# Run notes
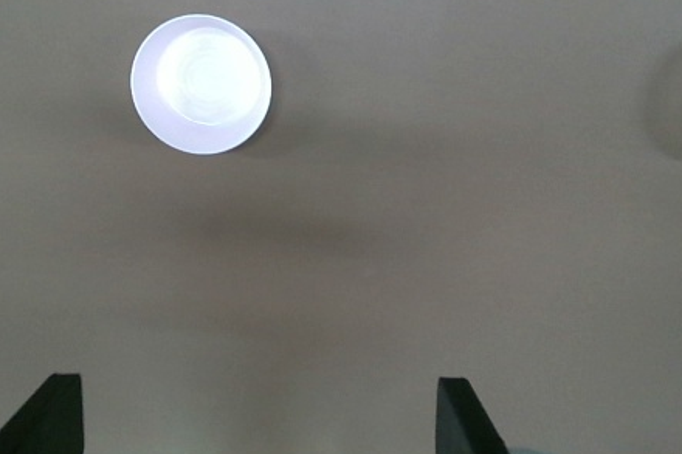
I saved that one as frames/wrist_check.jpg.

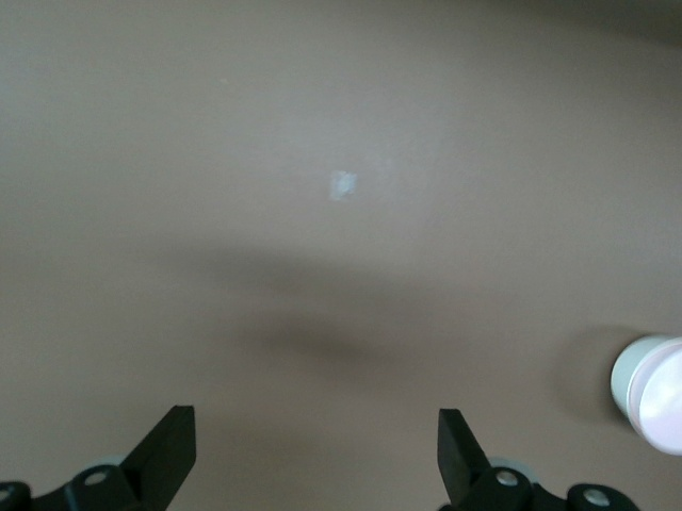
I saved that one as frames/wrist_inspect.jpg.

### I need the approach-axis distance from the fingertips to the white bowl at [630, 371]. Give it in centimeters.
26.9 centimeters

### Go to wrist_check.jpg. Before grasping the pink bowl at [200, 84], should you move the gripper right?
no

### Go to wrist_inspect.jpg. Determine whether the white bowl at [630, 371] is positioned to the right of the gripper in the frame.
yes

